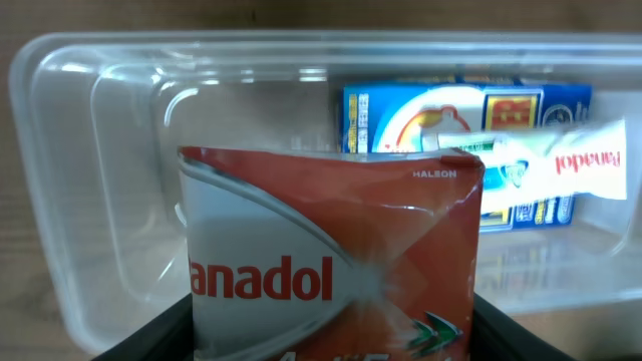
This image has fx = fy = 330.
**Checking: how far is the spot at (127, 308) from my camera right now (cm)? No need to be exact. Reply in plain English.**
The spot at (127, 308) is at a depth of 24 cm.

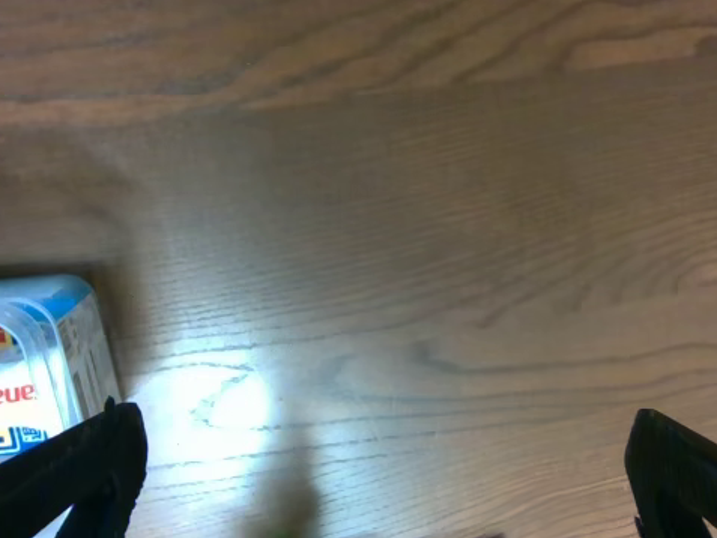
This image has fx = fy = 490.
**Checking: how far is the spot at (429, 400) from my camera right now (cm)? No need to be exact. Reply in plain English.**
The spot at (429, 400) is at a depth of 38 cm.

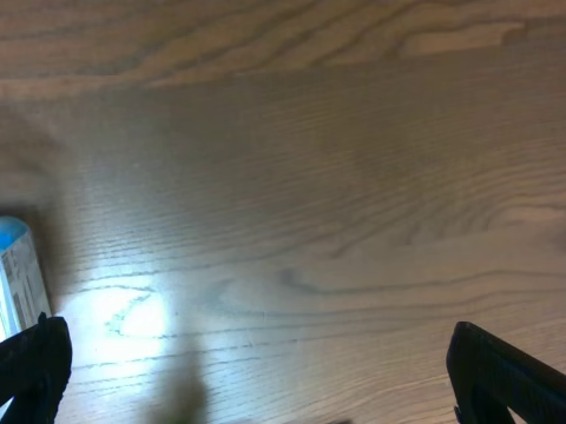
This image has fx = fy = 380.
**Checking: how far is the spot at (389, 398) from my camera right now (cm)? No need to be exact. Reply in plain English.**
The spot at (389, 398) is at a depth of 44 cm.

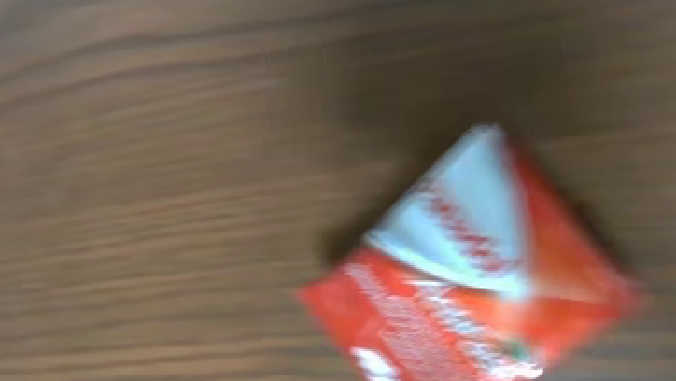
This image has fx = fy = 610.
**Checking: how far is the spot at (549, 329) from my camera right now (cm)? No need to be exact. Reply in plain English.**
The spot at (549, 329) is at a depth of 18 cm.

